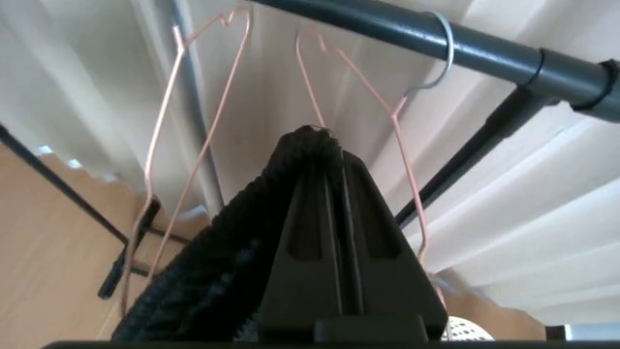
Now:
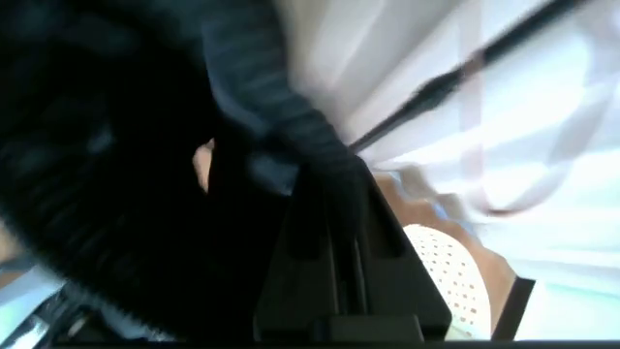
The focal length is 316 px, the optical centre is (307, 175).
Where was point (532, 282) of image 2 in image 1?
[561, 328]
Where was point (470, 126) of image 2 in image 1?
[430, 222]
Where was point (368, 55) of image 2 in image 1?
hidden
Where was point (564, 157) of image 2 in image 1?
[511, 229]
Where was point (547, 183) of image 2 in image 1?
[514, 247]
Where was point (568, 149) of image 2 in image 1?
[510, 223]
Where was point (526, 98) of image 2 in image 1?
[458, 199]
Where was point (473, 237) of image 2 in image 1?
[489, 302]
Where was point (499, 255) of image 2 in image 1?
[518, 310]
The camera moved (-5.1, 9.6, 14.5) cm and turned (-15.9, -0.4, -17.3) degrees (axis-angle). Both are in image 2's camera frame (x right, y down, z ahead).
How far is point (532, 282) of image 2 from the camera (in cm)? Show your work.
In image 1: (561, 328)
Lens distortion: small
Without the rotation = (561, 328) rotated by (15.9, 0.4, 17.3) degrees = (497, 291)
Shift in x = 497 − 532 = -35 px
Pixels from centre = 497 − 307 = 190 px
Depth = (focal length × move right − pixels from centre × move ahead) / shift = (316 × (-5.1) − 190 × 14.5) / (-35) = (-1611.6 − 2755) / (-35) = -4366.6 / (-35) = 124.8 cm
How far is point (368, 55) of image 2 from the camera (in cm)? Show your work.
In image 1: hidden, so can't triangulate
Estimated depth ≈ 74.3 cm
